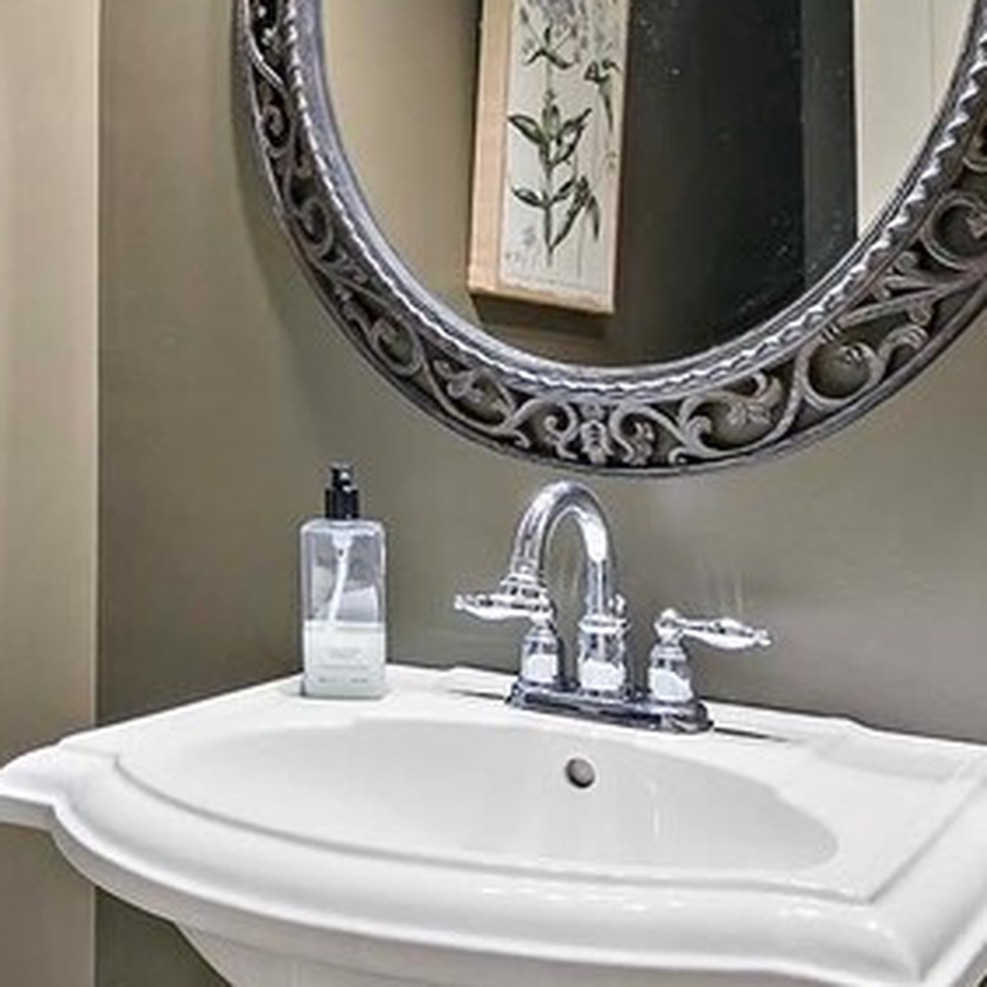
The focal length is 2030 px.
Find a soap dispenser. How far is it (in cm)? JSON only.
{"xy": [341, 596], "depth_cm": 146.4}
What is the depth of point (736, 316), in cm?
140.1
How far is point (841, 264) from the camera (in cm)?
135.7
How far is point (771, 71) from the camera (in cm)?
139.4
